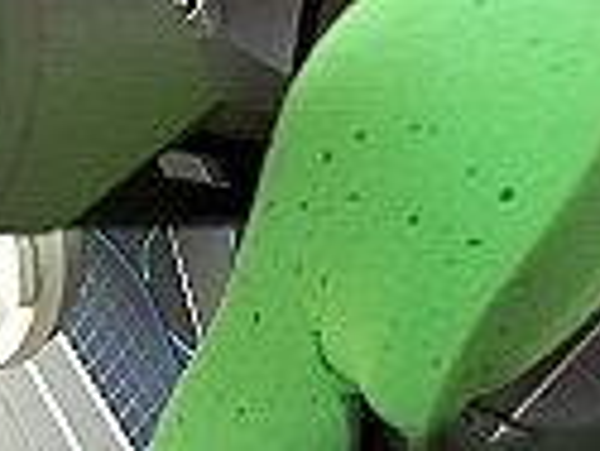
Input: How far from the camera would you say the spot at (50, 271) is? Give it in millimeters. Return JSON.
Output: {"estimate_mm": 545}
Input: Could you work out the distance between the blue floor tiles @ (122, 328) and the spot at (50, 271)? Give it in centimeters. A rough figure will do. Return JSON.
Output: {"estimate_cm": 53}
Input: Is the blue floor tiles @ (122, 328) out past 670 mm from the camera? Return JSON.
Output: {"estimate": true}
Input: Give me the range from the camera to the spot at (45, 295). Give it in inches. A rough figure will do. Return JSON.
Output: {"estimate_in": 22}
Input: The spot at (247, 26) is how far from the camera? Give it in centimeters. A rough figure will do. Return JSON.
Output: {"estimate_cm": 54}
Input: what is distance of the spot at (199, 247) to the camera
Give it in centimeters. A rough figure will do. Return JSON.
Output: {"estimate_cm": 53}
